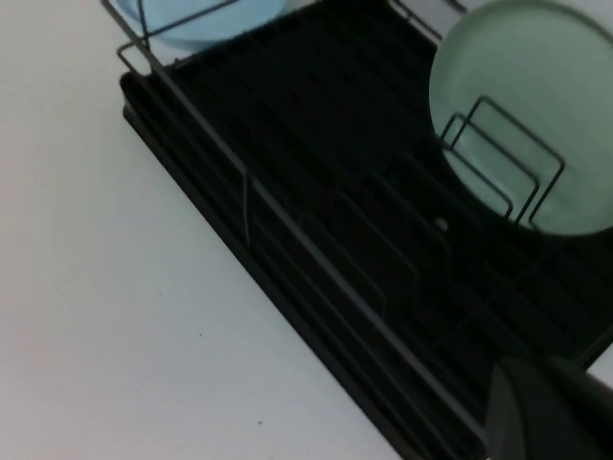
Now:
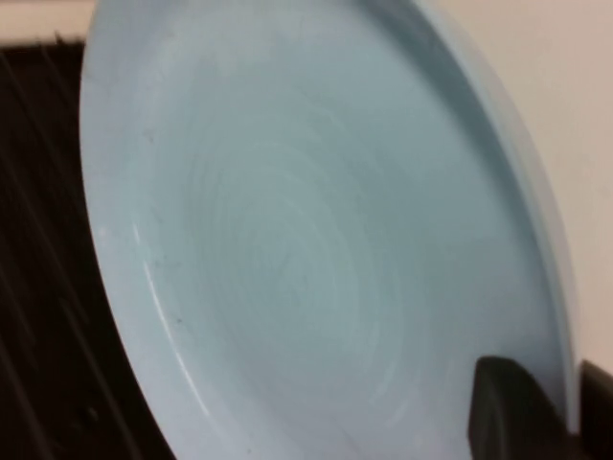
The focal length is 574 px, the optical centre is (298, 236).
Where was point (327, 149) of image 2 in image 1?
out of view
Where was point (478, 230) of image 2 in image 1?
out of view
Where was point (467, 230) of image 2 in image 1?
out of view
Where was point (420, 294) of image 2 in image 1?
out of view
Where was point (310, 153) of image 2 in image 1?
out of view
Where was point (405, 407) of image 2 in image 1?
out of view
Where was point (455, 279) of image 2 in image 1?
out of view
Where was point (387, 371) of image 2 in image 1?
out of view
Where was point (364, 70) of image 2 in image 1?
out of view
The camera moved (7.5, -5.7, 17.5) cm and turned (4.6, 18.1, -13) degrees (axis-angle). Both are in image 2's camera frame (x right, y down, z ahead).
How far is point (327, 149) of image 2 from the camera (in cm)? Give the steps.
Same point in image 1: out of view, so can't triangulate
Depth ≈ 14.3 cm
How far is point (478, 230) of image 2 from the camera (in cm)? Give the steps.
Same point in image 1: out of view, so can't triangulate
Depth ≈ 12.2 cm
